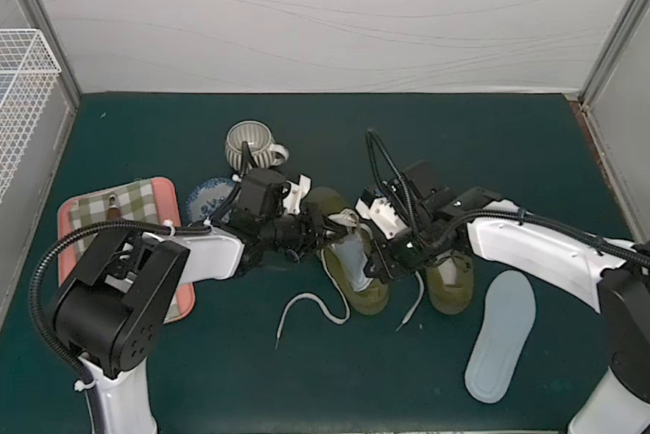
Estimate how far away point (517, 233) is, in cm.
60.3
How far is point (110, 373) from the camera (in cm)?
51.0
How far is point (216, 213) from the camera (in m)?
0.79
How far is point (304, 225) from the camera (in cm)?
85.5
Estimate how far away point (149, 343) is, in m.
0.52
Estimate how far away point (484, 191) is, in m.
0.69
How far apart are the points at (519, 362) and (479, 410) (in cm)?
10.0
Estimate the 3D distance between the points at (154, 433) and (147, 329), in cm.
23.7
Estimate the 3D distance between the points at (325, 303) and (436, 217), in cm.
32.1
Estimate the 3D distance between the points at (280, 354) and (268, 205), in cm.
26.8
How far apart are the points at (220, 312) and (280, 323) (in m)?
0.10
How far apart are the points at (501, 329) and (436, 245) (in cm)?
32.3
